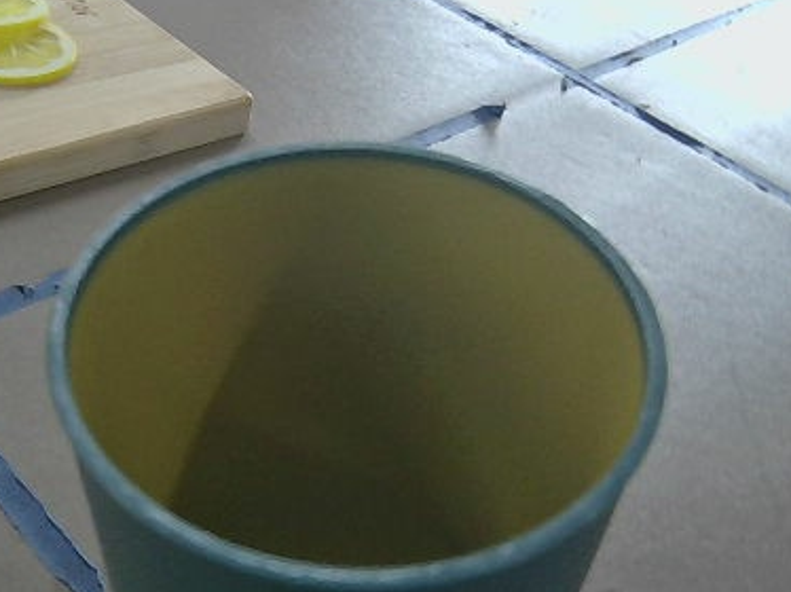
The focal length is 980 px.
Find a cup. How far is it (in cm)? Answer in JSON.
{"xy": [375, 552], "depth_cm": 19.9}
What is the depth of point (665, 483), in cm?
30.7
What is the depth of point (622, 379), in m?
0.135
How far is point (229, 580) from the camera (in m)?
0.107
